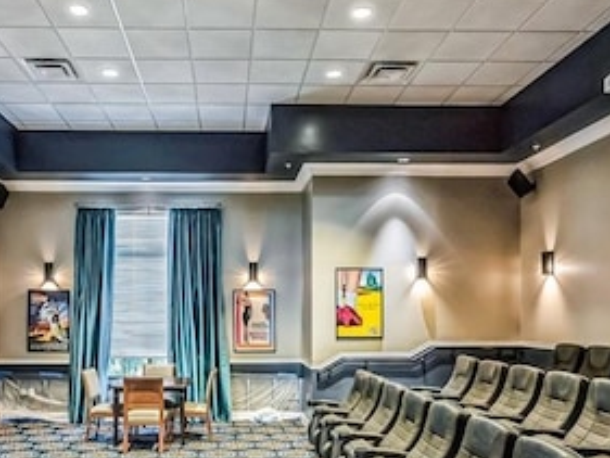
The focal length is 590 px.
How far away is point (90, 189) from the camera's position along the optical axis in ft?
28.0

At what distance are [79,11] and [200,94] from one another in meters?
2.06

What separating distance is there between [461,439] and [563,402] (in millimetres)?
1841

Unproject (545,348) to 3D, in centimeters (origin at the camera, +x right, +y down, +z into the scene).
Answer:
(290, 152, 755)

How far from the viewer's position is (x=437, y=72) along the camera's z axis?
6402mm

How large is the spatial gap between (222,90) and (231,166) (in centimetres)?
159

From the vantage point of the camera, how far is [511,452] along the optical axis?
3.10m

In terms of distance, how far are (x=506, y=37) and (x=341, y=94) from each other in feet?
5.91

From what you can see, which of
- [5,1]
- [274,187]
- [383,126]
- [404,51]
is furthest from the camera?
[274,187]

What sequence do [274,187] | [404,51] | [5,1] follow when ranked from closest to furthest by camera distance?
[5,1] < [404,51] < [274,187]

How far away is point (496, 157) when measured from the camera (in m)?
7.64

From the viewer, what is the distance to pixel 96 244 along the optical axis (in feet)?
27.5

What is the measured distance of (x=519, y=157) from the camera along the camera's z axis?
25.2 ft

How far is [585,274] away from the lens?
6948 millimetres

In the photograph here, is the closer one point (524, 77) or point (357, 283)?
point (524, 77)

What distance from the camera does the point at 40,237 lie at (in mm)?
8371

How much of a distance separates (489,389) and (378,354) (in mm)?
1891

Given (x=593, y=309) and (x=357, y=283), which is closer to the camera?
(x=593, y=309)

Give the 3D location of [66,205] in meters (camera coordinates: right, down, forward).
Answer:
(-3.56, -0.33, 8.50)

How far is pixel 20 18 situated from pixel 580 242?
6100mm

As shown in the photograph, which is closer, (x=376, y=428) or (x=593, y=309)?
(x=376, y=428)

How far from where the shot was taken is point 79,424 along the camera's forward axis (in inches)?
301

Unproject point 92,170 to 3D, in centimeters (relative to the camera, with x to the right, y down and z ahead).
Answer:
(-286, -75, 775)
